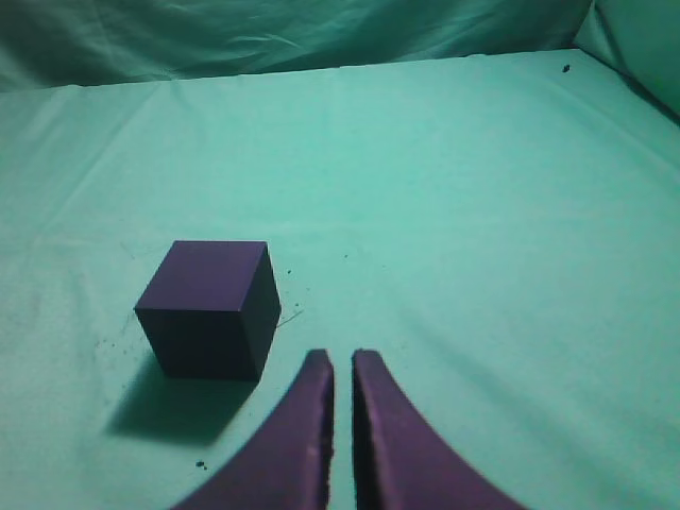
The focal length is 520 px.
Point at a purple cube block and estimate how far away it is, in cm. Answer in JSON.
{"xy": [208, 307], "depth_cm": 25.6}
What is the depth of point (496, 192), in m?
0.410
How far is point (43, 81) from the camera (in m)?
0.737
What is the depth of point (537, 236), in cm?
36.3
